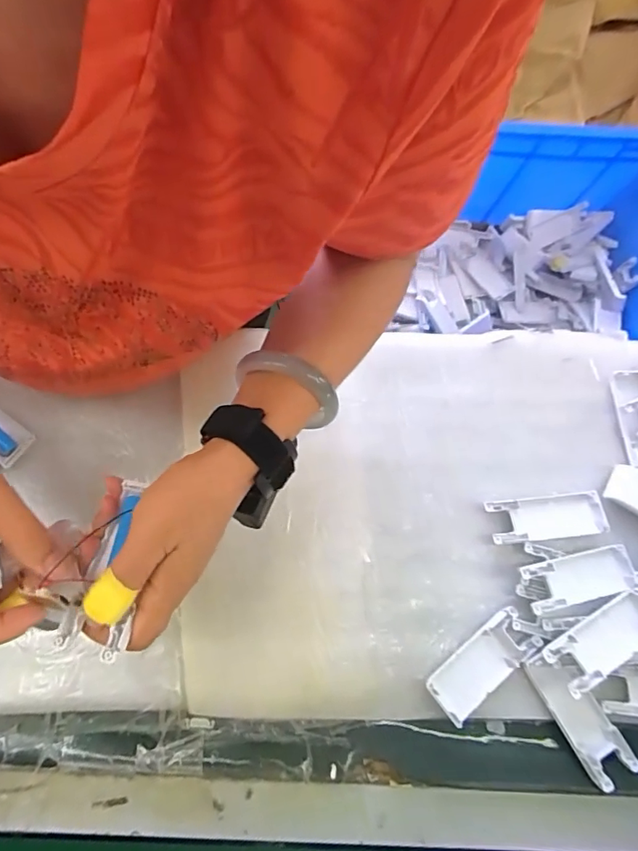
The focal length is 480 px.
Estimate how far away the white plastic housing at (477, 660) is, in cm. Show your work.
Endpoints: (531, 622), (443, 712)
Physical size ≈ 10.7 cm
Apparent size = √((531 - 443)² + (712 - 622)²) = 126 px
Depth = focal length · physical size / apparent size = 480 · 10.7 / 126 = 40.8 cm
